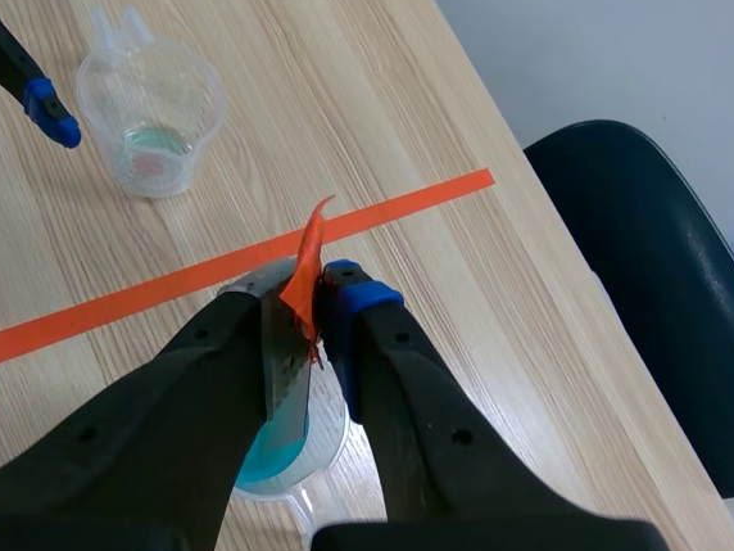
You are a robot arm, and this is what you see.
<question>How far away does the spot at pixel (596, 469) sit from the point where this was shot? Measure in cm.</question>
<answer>48.4 centimeters.</answer>
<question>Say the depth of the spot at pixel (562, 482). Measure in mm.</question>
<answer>464 millimeters.</answer>
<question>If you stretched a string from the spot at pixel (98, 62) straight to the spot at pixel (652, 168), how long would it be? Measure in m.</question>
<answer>0.574 meters.</answer>
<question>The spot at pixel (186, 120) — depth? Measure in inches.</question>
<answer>16.9 inches.</answer>
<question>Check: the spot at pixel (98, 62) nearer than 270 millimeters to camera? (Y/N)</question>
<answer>N.</answer>
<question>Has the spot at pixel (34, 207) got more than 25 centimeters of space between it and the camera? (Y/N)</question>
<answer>Y.</answer>
